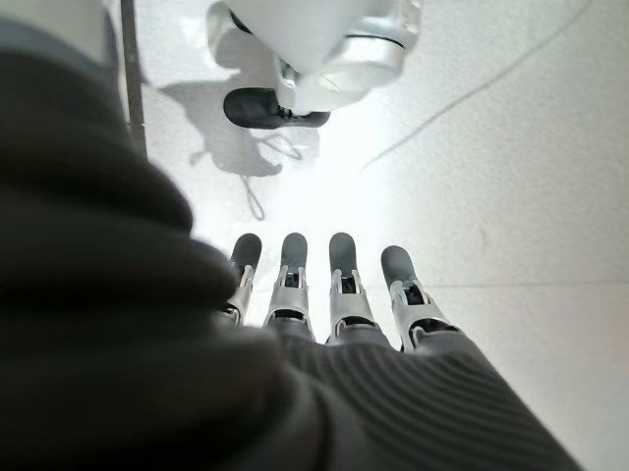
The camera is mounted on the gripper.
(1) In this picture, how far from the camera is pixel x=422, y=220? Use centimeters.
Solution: 53.4 cm.
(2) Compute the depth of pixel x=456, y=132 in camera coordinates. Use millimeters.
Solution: Pixel x=456, y=132 sits about 507 mm away.
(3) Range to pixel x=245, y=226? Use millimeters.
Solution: The camera is 535 mm from pixel x=245, y=226.
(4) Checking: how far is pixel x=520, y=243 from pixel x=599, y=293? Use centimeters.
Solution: It's about 20.1 cm.
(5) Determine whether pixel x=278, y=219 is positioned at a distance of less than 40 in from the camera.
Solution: yep
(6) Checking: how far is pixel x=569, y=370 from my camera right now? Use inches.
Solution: Roughly 23.0 in from the viewpoint.
